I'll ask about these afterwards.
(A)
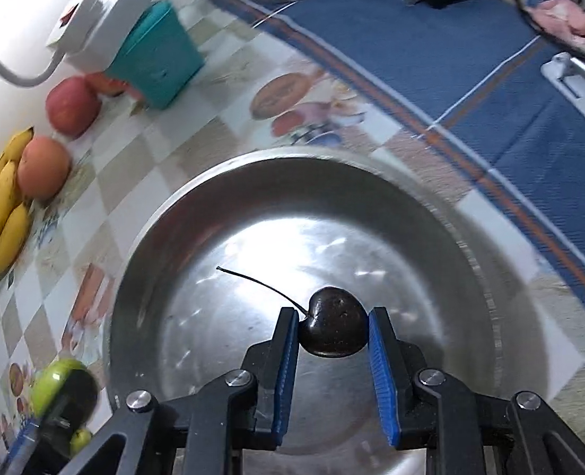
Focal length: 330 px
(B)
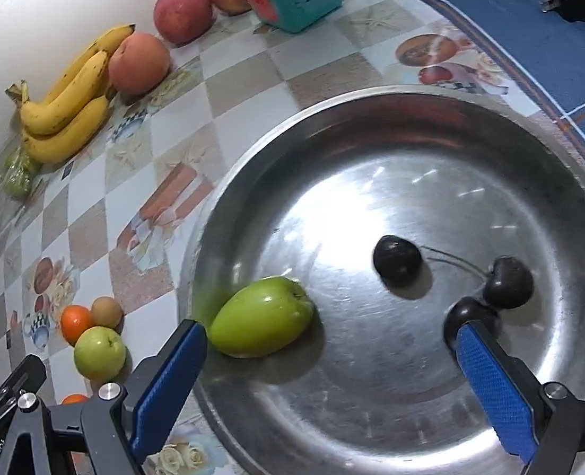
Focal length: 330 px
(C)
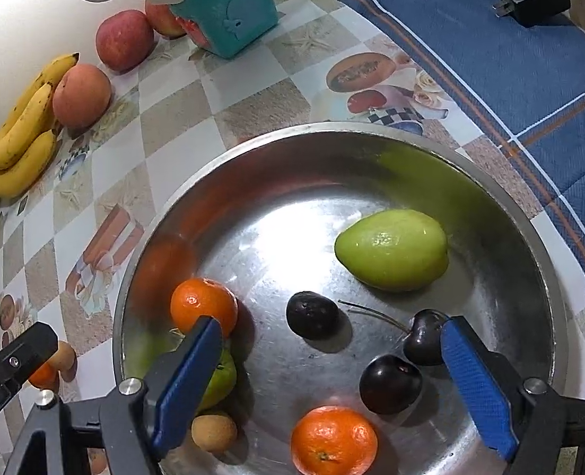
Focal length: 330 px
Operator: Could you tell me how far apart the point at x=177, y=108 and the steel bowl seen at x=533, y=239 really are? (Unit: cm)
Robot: Approx. 27.9 centimeters
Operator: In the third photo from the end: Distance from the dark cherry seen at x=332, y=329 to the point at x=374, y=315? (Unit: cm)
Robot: Approx. 1.6 centimeters
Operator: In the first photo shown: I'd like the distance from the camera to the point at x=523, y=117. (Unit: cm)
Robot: Approx. 17.2 centimeters
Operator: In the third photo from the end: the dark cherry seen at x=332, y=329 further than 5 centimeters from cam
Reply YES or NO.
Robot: YES
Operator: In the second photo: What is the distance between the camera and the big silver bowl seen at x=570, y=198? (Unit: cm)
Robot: Approx. 12.4 centimeters
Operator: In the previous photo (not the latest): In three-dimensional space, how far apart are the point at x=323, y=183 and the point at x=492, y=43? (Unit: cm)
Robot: Approx. 19.1 centimeters
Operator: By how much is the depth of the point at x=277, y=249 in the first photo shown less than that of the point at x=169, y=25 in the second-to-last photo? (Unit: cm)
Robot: 10.1 centimeters
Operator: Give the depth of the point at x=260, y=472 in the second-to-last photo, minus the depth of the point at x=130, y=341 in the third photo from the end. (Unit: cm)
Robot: -6.5 centimeters
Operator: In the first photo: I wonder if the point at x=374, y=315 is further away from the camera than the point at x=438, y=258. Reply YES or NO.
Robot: NO
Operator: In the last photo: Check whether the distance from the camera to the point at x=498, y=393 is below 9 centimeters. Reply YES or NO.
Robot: YES
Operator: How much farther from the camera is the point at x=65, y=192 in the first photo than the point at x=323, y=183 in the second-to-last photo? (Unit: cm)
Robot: 10.7 centimeters
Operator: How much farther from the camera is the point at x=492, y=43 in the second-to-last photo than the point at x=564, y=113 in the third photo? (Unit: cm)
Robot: 3.4 centimeters
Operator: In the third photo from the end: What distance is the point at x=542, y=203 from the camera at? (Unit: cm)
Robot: Approx. 15.4 centimeters
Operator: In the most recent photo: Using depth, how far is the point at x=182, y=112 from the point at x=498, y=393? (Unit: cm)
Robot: Approx. 28.3 centimeters
